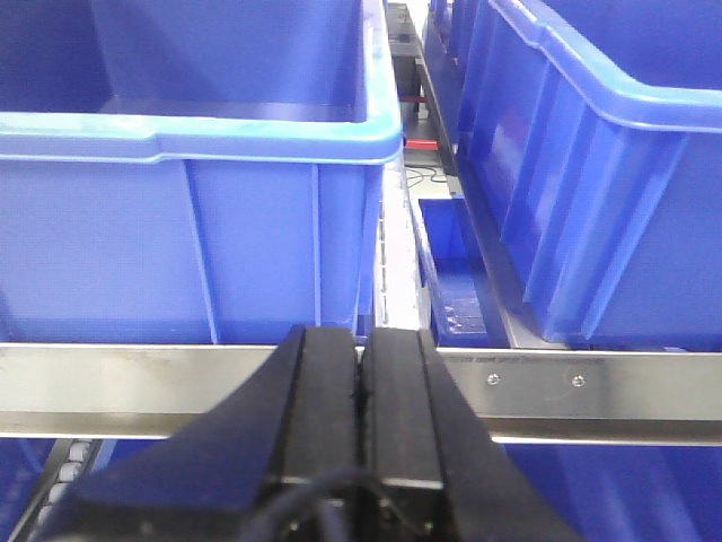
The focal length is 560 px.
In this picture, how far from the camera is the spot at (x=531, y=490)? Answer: 0.071 m
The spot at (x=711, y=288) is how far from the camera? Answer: 0.333 m
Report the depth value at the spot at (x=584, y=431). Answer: 0.394 m
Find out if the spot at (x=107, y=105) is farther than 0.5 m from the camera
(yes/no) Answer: Yes
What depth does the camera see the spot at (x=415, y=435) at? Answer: 0.083 m
